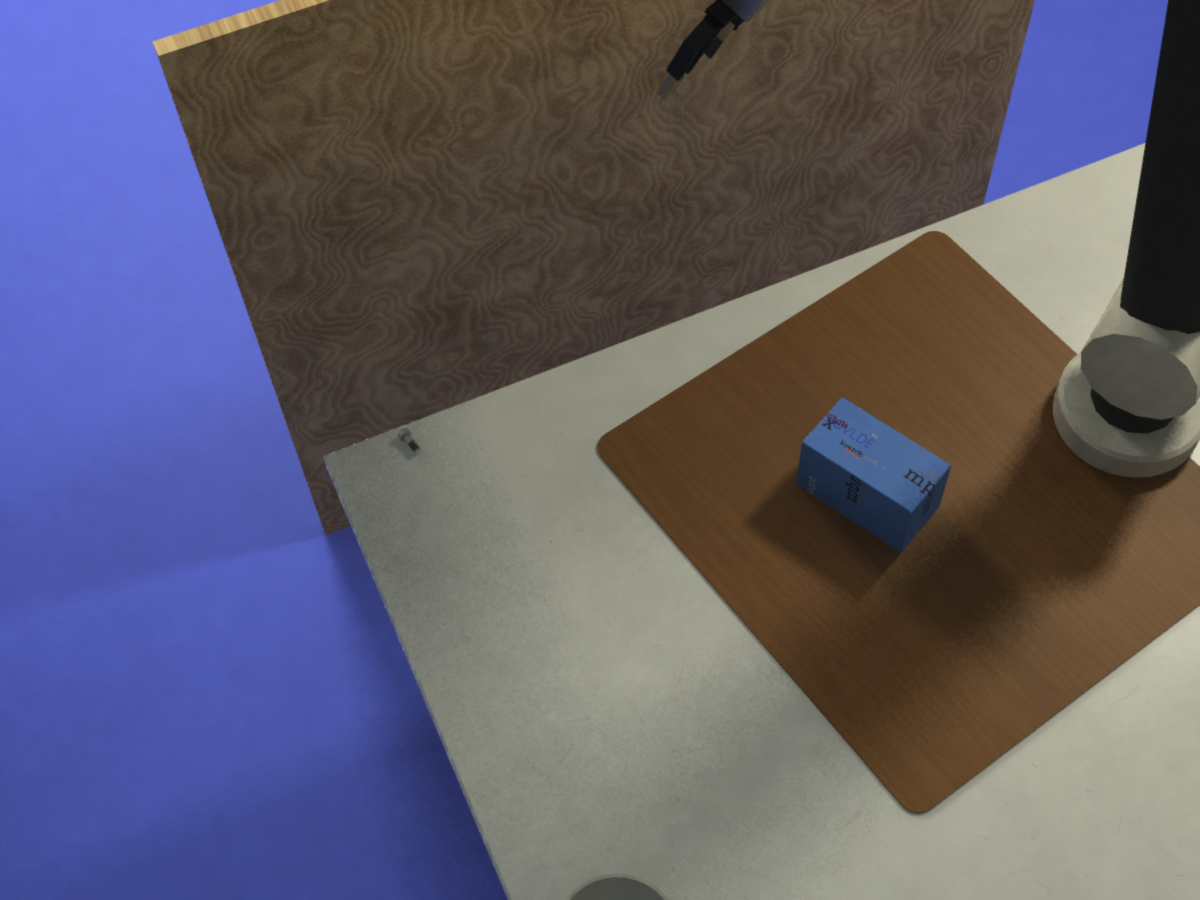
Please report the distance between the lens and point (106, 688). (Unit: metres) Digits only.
2.16
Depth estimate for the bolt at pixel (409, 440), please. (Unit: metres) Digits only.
1.61
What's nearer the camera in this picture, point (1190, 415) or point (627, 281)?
point (1190, 415)
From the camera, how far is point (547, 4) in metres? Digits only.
1.66
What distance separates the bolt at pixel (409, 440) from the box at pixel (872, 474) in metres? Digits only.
0.44
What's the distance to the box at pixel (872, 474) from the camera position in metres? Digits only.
1.50
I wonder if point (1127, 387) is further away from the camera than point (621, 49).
no
